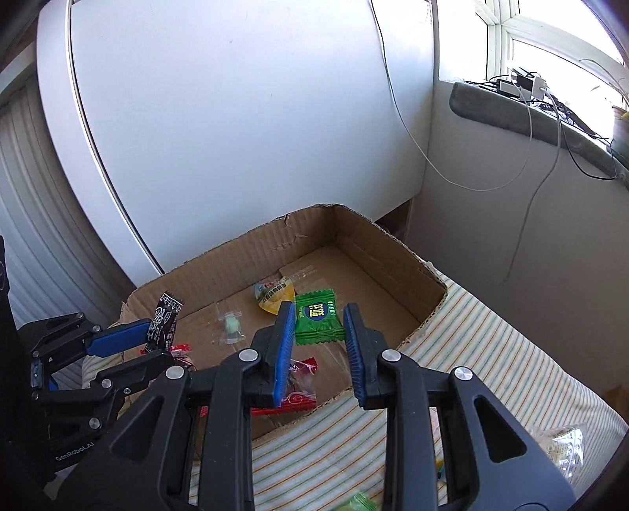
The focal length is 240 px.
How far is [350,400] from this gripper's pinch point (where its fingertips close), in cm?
10.2

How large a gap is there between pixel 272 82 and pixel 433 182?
482mm

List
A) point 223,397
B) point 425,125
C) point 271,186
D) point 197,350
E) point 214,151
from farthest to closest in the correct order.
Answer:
1. point 425,125
2. point 271,186
3. point 214,151
4. point 197,350
5. point 223,397

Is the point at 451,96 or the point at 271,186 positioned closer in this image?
the point at 271,186

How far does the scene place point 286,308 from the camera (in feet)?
0.365

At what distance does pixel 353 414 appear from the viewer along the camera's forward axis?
160mm

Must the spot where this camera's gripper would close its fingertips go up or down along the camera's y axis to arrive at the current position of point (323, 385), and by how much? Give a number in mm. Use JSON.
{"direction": "down", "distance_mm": 78}

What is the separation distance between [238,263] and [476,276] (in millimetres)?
600

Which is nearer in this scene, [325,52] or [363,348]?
[363,348]

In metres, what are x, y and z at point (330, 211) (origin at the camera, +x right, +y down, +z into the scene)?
(0.016, -0.040, 0.269)

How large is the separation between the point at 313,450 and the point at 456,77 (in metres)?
0.757

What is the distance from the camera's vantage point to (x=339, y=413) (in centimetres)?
16.1

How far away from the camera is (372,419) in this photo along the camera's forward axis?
6.09 inches

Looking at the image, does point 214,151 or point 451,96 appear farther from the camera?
point 451,96

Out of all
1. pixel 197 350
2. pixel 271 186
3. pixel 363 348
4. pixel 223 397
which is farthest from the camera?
pixel 271 186

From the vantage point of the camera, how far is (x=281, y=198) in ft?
1.129

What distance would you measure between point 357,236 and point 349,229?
13 mm

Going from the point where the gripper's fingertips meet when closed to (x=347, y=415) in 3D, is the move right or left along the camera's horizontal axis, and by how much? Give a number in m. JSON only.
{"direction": "right", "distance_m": 0.025}

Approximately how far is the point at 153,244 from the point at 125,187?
0.268ft

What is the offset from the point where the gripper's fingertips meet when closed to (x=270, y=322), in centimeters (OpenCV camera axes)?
(-4.6, 3.7, 9.9)

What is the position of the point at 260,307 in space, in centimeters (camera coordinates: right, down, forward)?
(-5.8, 6.2, 24.2)

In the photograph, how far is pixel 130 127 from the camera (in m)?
0.165

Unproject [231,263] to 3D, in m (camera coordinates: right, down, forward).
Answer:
(-0.087, 0.017, 0.240)

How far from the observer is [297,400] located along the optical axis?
0.123m

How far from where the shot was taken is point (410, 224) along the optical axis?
698 millimetres

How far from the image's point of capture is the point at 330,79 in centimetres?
28.0

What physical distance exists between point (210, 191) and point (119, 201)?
0.114 m
